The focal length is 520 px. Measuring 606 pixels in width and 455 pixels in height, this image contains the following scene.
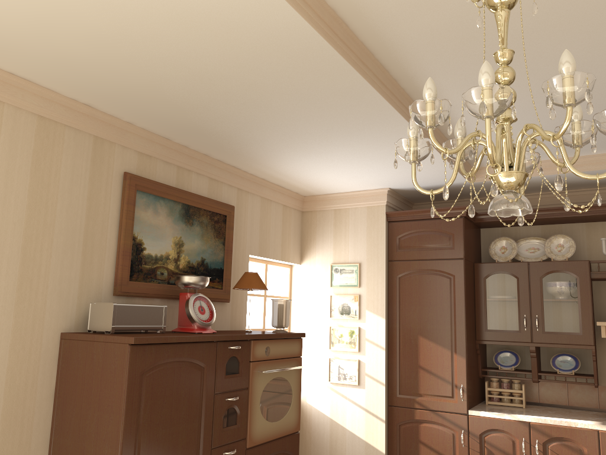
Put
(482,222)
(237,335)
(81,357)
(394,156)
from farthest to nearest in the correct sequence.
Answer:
(482,222)
(394,156)
(237,335)
(81,357)

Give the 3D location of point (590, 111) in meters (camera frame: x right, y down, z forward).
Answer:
(0.59, -0.24, 1.08)

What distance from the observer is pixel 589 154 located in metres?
3.58

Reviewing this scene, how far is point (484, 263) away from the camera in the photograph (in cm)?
412

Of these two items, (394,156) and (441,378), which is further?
(441,378)

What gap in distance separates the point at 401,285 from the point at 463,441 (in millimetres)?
1196

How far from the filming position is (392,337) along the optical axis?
161 inches

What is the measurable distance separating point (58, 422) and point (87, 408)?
207 mm

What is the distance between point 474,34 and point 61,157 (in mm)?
2006

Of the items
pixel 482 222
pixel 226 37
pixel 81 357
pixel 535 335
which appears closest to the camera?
pixel 226 37

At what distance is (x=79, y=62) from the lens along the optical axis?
2.24 meters

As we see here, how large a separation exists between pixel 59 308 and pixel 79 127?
917mm

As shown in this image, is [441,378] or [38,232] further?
[441,378]

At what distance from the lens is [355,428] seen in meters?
4.10

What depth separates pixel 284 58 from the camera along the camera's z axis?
7.09ft

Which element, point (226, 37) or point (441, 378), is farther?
point (441, 378)

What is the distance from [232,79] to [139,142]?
936mm

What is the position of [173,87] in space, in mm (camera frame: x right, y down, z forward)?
(-611, -656, 2469)

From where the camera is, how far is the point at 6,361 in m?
2.31

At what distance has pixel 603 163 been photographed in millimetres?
3562

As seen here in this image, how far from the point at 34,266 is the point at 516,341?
328cm

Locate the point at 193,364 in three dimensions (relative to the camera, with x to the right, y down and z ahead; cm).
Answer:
(-55, 69, 265)

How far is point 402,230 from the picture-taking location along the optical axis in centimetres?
420
